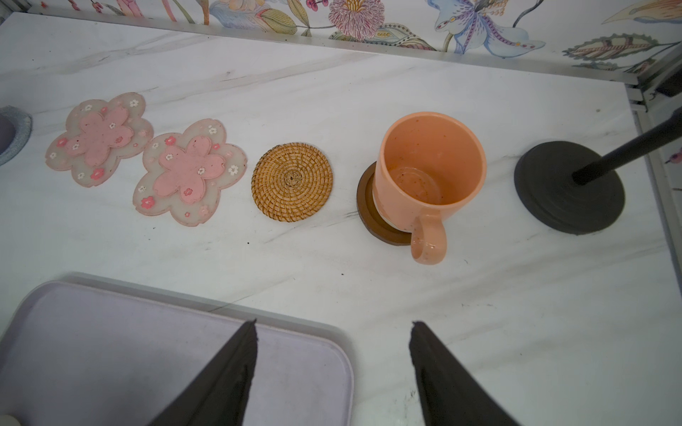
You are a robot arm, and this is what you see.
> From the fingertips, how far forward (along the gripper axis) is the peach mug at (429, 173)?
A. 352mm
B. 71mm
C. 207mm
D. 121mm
C
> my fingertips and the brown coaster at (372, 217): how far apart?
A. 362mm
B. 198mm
B
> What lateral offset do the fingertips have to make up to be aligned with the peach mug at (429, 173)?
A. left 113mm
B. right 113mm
B
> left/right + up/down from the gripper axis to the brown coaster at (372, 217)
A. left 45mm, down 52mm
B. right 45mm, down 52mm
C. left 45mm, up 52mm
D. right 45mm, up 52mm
B
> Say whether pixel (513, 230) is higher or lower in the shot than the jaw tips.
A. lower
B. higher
B
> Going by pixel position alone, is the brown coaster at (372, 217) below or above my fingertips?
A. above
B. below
A
